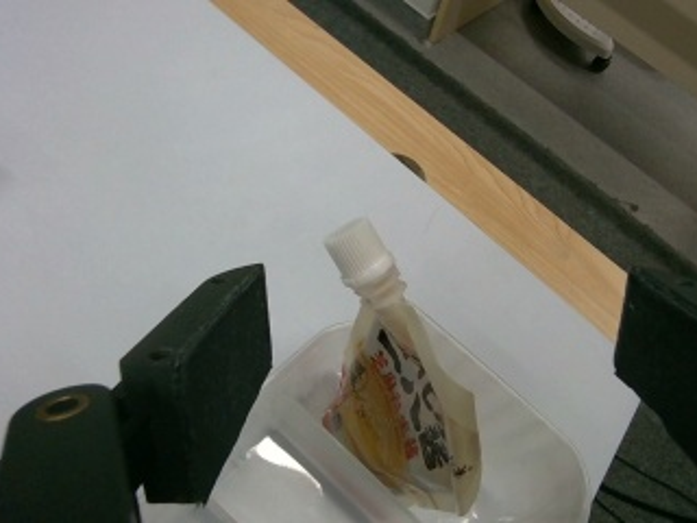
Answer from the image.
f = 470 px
Input: Planning a pinch grasp on the white cap near (362,258): how wide is it? Measure in millimeters.
Output: In reality, the white cap near (362,258) is 17 millimeters wide.
Input: Tell me the distance from the viewpoint to the white cap near (362,258). Measure in millimeters.
Output: The camera sees the white cap near (362,258) at a depth of 150 millimeters.
